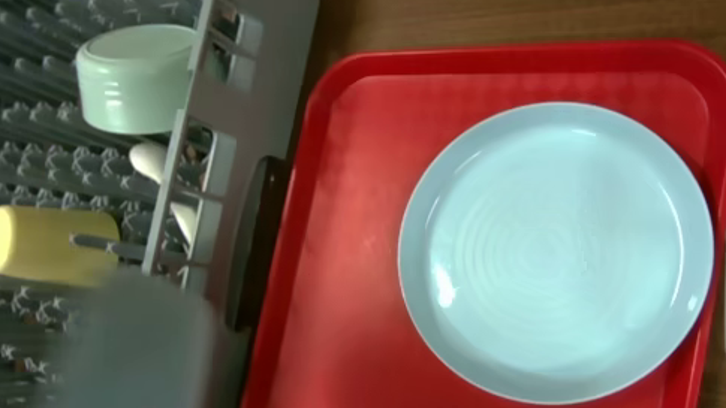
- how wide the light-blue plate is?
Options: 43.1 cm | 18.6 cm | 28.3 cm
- 18.6 cm
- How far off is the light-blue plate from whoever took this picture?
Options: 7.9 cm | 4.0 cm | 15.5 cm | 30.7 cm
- 30.7 cm
